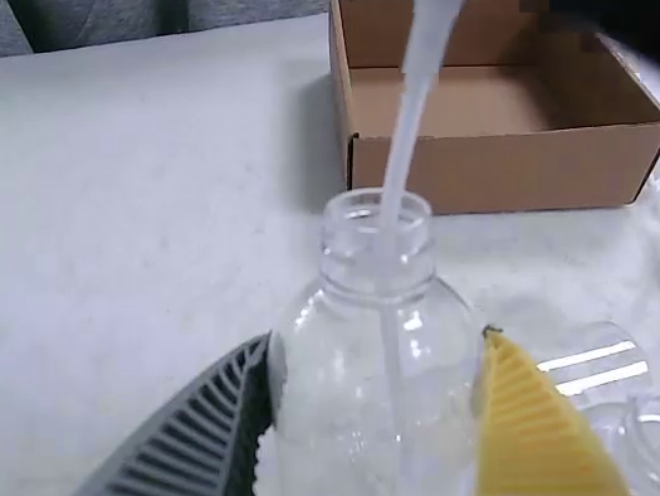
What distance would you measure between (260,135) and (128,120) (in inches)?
3.41

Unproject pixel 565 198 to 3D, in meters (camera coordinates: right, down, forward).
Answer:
(0.124, -0.026, 0.297)

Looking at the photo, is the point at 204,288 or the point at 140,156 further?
the point at 140,156

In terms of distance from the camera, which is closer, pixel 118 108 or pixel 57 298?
pixel 57 298

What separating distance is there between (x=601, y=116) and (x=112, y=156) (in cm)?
28.6

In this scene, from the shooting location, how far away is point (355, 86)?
1.280ft

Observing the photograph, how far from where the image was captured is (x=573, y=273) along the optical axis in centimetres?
27.3

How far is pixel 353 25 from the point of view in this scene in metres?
0.383

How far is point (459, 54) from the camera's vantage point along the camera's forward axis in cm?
40.5

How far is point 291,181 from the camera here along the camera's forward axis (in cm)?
32.2

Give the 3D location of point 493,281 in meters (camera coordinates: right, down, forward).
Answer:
(0.078, 0.016, 0.270)

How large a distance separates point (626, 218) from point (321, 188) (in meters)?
0.164

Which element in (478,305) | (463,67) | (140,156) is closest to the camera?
(478,305)

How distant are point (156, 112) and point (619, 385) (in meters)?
0.305

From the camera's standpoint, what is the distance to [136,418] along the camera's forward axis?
22.2 centimetres

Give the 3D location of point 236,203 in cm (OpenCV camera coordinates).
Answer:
(-5.1, -2.4, 30.9)

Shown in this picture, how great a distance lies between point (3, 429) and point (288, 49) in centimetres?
31.9

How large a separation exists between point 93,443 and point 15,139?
0.218 meters

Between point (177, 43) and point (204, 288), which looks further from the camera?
point (177, 43)

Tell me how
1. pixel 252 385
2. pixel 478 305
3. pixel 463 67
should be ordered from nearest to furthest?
pixel 252 385, pixel 478 305, pixel 463 67

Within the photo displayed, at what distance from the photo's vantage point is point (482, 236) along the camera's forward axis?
291 mm

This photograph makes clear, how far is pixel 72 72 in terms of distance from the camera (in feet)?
1.328

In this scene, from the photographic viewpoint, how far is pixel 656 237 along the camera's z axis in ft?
0.951
